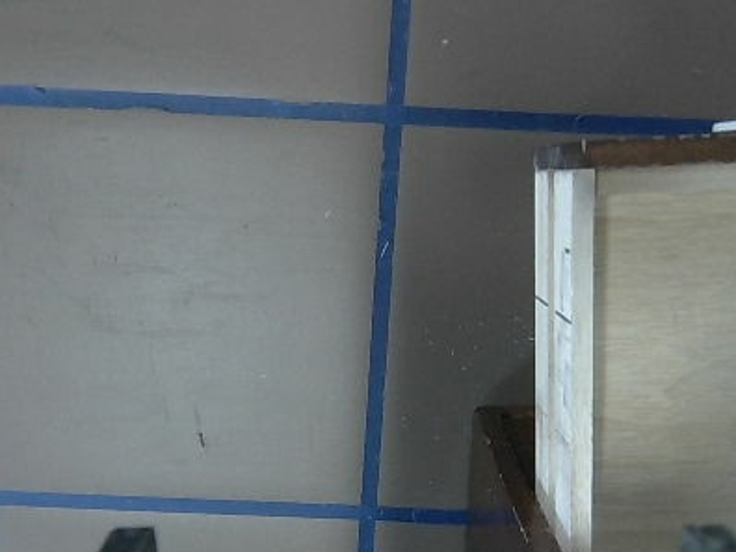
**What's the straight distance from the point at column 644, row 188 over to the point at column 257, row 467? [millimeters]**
278

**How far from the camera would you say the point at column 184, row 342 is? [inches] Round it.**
20

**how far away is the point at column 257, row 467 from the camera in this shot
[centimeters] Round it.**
51

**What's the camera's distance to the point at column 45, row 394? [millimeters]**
501

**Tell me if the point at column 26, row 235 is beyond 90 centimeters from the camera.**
No

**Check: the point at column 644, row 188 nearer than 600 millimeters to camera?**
Yes

